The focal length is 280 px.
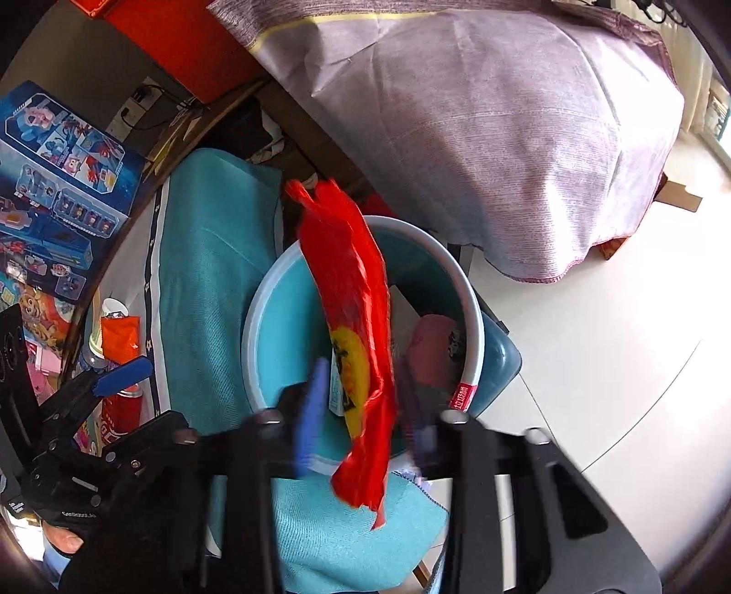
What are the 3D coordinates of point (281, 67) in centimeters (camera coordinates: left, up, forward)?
(11.7, 33.1, 29.9)

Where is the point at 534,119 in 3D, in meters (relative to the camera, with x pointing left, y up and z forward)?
(-0.149, 0.151, 0.173)

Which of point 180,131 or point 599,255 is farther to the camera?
point 599,255

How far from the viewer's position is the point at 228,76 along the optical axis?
36.0cm

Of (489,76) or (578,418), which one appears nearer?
(489,76)

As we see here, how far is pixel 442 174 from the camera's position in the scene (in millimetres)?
236

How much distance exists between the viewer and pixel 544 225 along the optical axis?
0.614 ft

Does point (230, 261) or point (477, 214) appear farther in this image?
point (230, 261)

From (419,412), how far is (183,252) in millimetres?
323

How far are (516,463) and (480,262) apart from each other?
0.630m

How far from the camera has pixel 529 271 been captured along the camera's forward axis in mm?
210

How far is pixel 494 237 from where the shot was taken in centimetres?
22.3

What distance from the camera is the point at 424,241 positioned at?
0.734 ft

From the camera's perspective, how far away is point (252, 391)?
23.8 cm

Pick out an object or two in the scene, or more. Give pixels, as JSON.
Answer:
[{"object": "red wrapper", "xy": [357, 311]}]

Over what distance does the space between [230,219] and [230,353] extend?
22.5 centimetres

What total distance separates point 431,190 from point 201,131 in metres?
0.409

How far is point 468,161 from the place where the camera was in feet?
0.677
